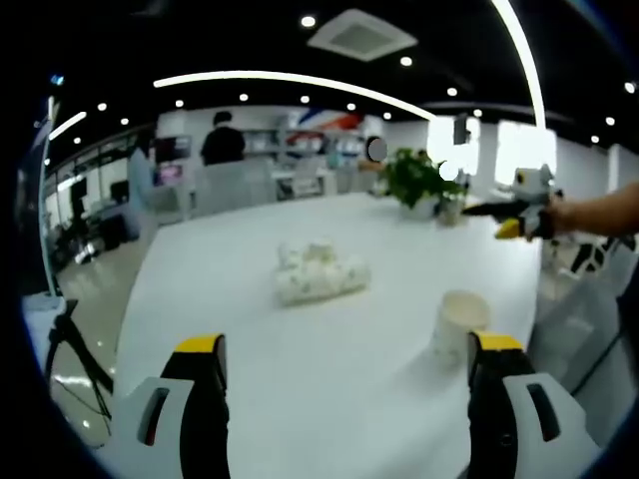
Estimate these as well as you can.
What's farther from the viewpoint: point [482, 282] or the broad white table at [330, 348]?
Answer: Point [482, 282]
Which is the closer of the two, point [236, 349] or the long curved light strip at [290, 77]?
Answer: Point [236, 349]
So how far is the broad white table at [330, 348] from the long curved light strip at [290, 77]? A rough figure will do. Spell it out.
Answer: Four hundred fifteen centimetres
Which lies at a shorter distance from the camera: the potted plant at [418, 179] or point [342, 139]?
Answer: The potted plant at [418, 179]
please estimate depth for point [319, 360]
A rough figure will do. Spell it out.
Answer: Twenty-six centimetres
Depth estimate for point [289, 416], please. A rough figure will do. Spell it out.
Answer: Seventeen centimetres
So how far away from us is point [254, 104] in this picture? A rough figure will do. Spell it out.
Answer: Four hundred one centimetres
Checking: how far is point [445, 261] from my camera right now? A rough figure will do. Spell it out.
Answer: Fifty-three centimetres
